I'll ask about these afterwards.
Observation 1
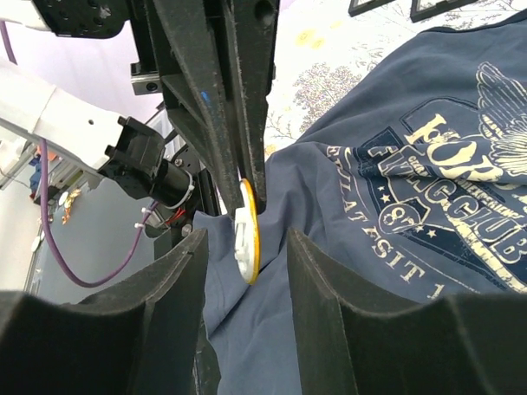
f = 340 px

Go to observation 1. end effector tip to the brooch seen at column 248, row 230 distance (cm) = 2.1
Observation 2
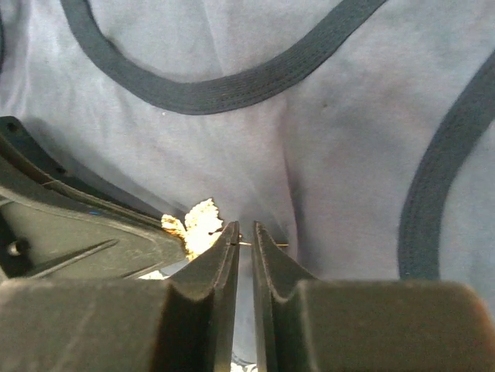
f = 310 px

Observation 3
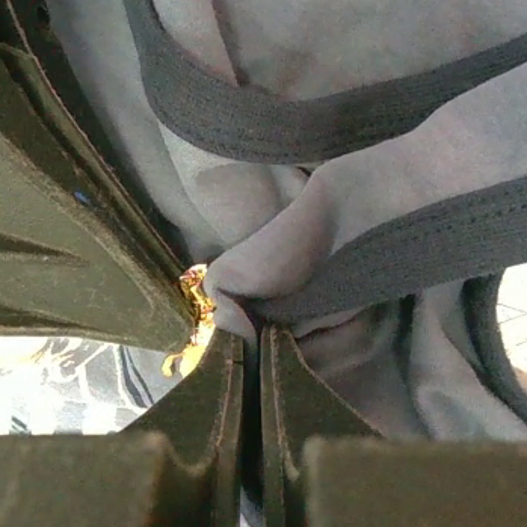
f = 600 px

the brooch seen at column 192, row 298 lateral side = left
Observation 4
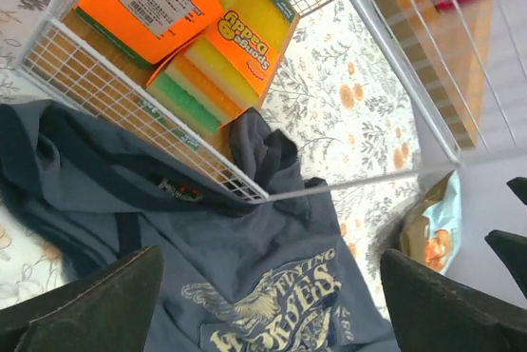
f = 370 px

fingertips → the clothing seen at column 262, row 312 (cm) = 25.5
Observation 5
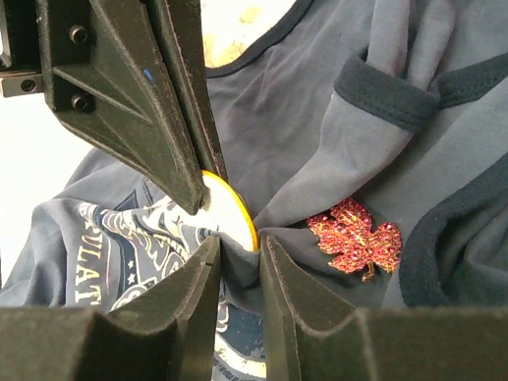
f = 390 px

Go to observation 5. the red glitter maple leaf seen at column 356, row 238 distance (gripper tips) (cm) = 4.6
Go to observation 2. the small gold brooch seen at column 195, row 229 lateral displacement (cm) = 2.7 to the left
